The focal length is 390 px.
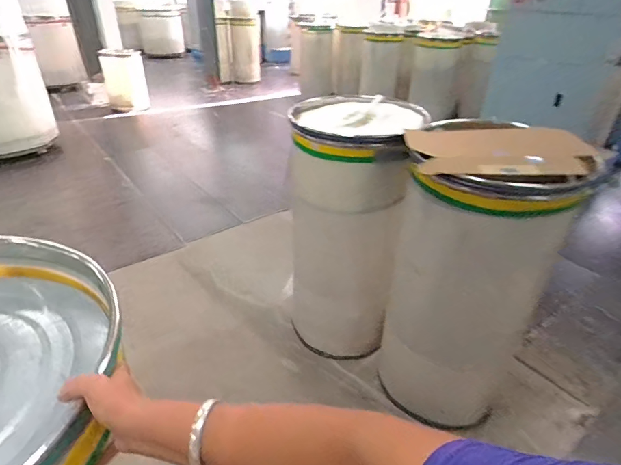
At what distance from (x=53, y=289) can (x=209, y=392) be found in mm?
1328

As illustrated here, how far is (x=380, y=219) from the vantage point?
1.538 meters

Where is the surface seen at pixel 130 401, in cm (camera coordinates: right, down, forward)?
(-18.6, 17.4, 39.7)

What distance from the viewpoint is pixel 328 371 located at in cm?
187.0

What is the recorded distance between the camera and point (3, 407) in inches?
18.25

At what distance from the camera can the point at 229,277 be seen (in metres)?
2.396

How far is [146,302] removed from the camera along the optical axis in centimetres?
241.3

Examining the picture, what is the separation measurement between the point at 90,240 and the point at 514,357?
2567 millimetres

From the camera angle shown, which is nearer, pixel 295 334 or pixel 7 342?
pixel 7 342

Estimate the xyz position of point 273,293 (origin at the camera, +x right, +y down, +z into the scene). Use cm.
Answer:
(-21.2, 34.4, 218.7)

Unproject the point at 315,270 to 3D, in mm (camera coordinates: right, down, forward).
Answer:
(25, 183, 1855)

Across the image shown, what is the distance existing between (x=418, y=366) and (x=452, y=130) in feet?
3.113

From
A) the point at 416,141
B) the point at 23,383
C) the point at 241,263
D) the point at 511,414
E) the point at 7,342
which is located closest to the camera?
the point at 23,383

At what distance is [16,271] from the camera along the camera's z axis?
661 mm

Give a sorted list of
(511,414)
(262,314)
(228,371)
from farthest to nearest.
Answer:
(262,314), (228,371), (511,414)

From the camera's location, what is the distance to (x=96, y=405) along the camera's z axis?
391 millimetres

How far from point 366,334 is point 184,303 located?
1.187 meters

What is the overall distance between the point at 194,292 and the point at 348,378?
1.121 meters

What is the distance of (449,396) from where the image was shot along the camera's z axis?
152.9 centimetres

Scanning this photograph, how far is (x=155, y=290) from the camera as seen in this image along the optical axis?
8.122ft

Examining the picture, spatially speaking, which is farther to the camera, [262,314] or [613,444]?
[262,314]

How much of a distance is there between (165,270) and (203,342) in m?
0.898

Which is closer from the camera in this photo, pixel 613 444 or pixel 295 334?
pixel 613 444
